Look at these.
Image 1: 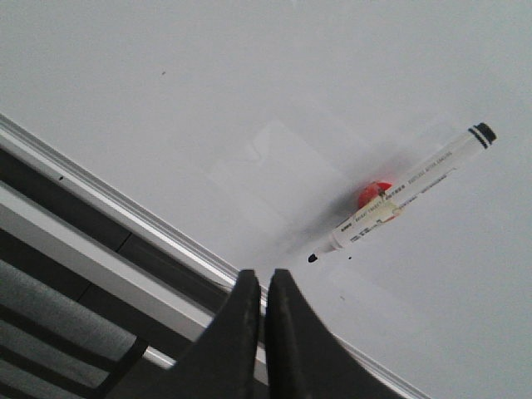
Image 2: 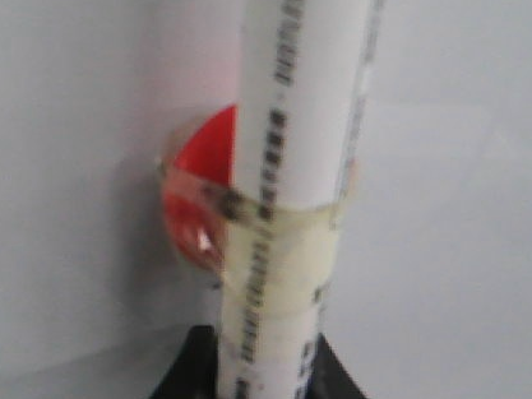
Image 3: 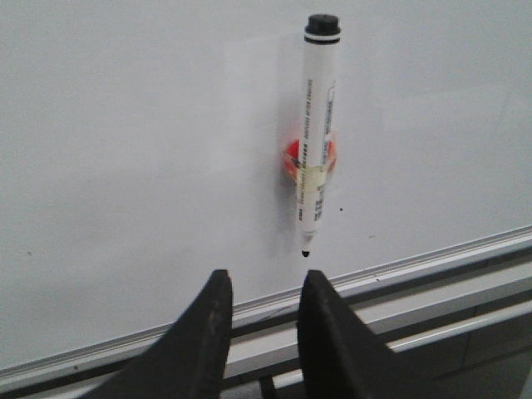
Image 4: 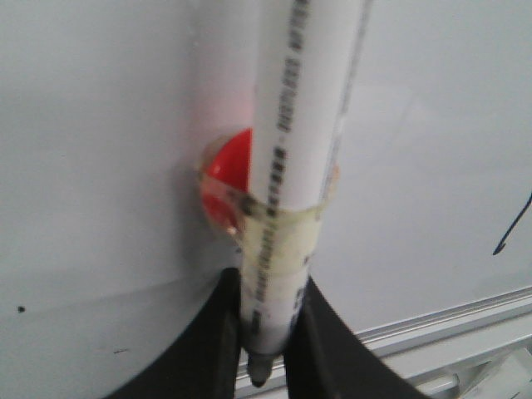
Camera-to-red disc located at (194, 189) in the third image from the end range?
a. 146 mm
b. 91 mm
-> b
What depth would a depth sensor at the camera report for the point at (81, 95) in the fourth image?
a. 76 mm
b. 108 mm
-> a
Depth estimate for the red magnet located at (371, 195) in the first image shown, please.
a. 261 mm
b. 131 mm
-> a
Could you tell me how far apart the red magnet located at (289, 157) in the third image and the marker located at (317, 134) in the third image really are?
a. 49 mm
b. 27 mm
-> b
